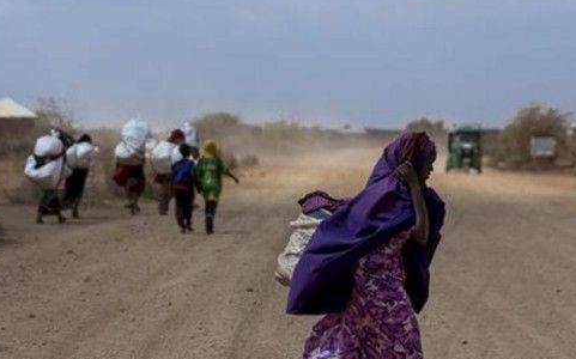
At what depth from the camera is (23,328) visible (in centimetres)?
1299

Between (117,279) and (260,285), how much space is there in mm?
1662

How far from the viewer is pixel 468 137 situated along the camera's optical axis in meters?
62.6

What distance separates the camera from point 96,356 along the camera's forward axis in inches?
456

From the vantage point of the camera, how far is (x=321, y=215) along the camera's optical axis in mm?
8790

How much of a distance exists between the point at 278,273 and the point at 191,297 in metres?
6.18

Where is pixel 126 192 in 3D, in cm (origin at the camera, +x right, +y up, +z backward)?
(-314, -24, -3031)

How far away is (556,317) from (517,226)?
11.4 m

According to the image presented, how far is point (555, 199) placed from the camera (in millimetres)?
37302

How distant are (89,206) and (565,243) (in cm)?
1186

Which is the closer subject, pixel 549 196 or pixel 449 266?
pixel 449 266

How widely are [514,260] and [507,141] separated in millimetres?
54426

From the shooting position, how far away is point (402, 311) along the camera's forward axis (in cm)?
830

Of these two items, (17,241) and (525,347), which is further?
(17,241)

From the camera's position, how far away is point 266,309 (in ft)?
47.3

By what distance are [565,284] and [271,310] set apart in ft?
12.2

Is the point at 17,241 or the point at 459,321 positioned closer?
the point at 459,321

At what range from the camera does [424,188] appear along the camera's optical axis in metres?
8.26

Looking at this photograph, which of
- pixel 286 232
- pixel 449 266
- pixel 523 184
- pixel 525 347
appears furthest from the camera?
pixel 523 184

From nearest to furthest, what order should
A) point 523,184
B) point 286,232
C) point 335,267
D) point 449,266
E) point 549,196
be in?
point 335,267 → point 449,266 → point 286,232 → point 549,196 → point 523,184

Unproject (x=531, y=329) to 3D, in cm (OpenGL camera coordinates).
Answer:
(206, -128, -1308)

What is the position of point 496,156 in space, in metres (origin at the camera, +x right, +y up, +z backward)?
(10.08, 1.13, -74.67)

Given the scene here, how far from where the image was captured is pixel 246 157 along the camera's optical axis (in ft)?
234
